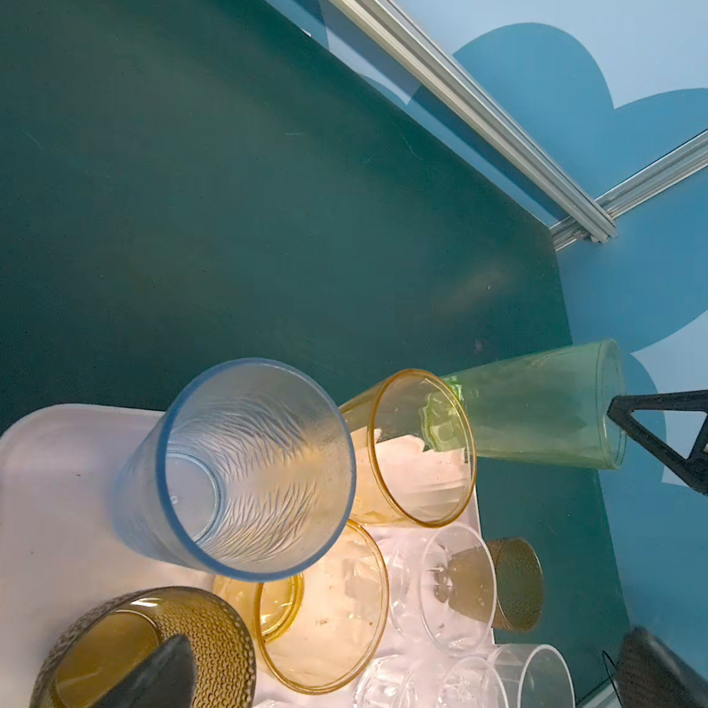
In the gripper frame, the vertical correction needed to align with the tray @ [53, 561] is 0.076 metres down.
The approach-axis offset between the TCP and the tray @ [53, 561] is 0.103 metres.
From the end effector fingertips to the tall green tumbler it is 0.242 metres.
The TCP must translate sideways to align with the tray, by 0.182 metres left.
